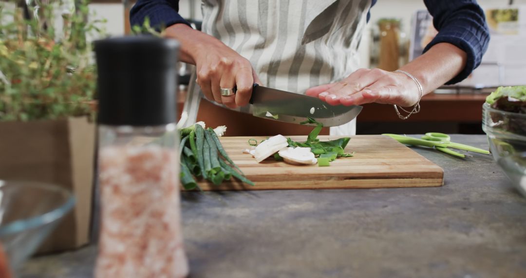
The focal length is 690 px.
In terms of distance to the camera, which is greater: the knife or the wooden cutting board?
The knife.
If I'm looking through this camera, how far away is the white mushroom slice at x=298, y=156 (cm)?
93 centimeters.
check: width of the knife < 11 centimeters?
Yep.
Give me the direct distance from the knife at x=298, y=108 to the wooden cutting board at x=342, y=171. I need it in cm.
24 centimeters.
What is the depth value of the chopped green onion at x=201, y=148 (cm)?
90 centimeters.
